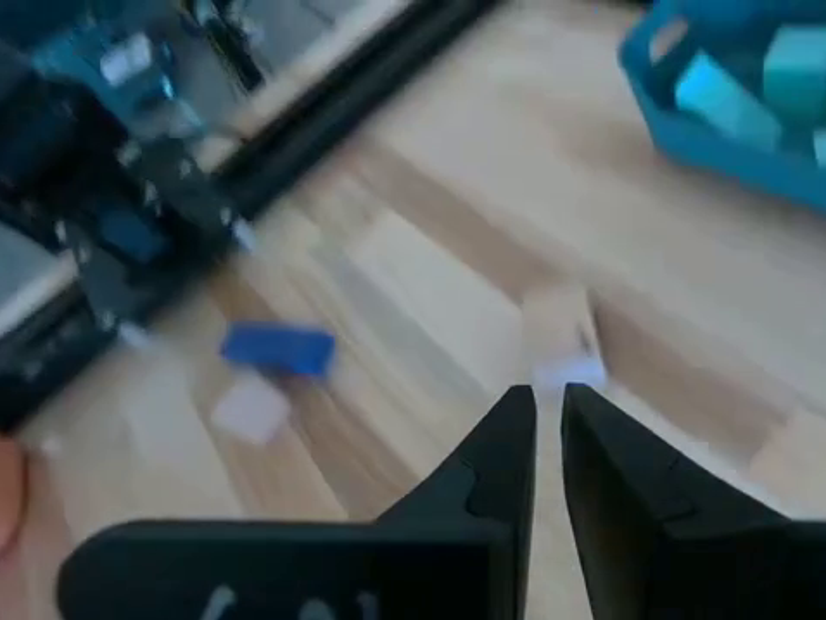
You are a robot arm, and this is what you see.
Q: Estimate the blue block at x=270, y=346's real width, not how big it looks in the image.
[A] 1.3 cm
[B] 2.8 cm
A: [B] 2.8 cm
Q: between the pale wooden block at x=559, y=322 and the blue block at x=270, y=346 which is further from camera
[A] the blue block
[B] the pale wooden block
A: [A] the blue block
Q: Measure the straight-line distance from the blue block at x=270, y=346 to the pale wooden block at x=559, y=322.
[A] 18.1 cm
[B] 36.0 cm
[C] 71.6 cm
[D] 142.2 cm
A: [A] 18.1 cm
